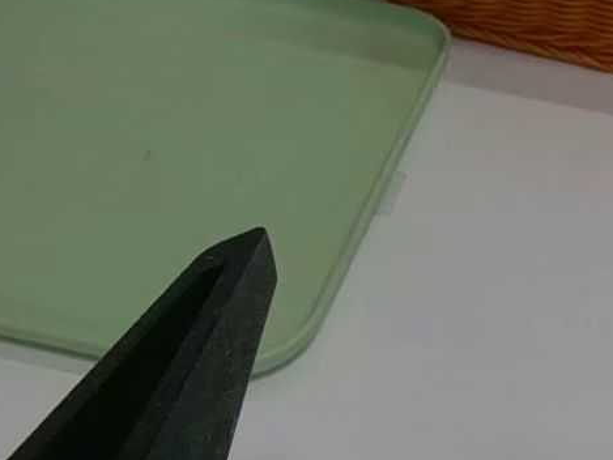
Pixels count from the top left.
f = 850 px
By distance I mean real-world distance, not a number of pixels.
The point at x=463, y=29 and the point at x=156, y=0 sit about 168 mm from each other.
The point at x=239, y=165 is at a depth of 394 mm.
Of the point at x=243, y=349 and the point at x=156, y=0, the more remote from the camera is the point at x=156, y=0.
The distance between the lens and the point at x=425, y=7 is 479 mm.
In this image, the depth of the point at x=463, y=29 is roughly 479 mm.
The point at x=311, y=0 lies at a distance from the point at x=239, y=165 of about 146 mm.
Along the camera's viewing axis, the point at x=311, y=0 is 497 mm out.
